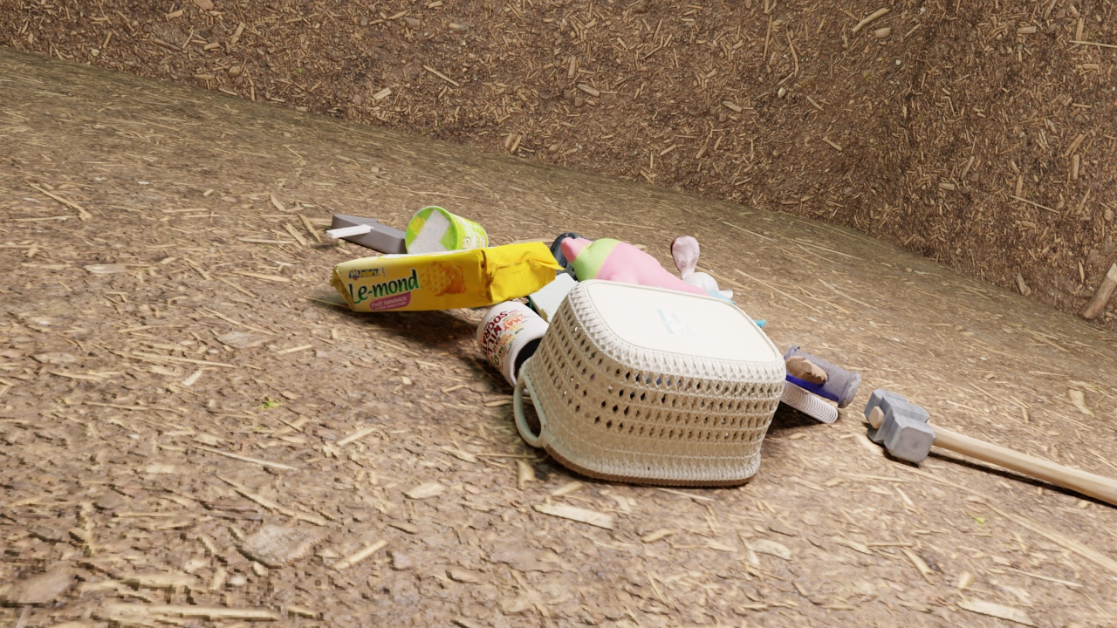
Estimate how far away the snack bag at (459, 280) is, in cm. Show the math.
Opposite edges: (333, 285), (559, 266)
True size ≈ 27.4 cm
Apparent size = sqrt((559 - 333)^2 + (285 - 266)^2) = 227 px
Focal length ≈ 800 px
Depth = focal length * true size / apparent size = 800 * 27.4 / 227 = 96.6 cm
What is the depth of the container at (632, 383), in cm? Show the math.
Opposite edges: (516, 383), (785, 383)
True size ≈ 25.9 cm
Apparent size = 785 - 516 = 269 px
Depth = focal length * true size / apparent size = 800 * 25.9 / 269 = 77.0 cm
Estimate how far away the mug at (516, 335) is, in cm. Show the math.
Opposite edges: (527, 306), (492, 366)
True size ≈ 7.6 cm
Apparent size = sqrt((527 - 492)^2 + (366 - 306)^2) = 69 px
Depth = focal length * true size / apparent size = 800 * 7.6 / 69 = 88.1 cm
